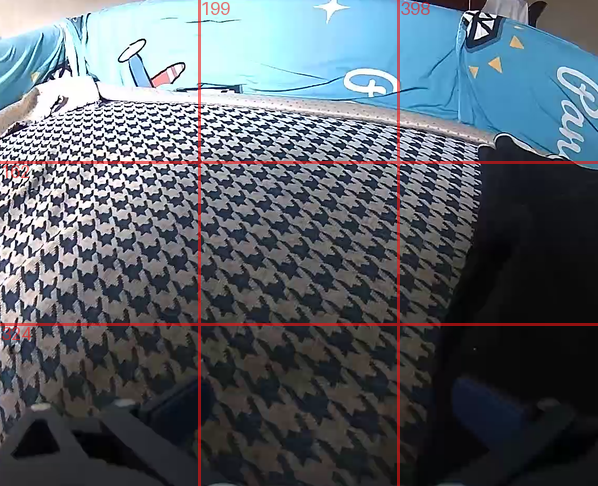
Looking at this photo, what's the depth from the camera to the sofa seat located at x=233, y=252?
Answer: About 10.5 inches.
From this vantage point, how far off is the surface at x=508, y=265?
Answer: 9.6 inches, roughly.
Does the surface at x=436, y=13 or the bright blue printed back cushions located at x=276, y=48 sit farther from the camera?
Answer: Probably the bright blue printed back cushions located at x=276, y=48.
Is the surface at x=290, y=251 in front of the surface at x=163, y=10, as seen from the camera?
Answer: Yes
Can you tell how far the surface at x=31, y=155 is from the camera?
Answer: The depth is 15.7 inches.
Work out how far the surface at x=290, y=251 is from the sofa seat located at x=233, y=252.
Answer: The distance is about 1.5 inches.
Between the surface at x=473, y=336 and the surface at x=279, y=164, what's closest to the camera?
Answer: Looks like the surface at x=473, y=336.
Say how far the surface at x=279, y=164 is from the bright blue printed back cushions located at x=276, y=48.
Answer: Somewhere around 10.0 inches.
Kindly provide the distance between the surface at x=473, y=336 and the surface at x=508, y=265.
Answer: Around 3.1 inches, point to point.
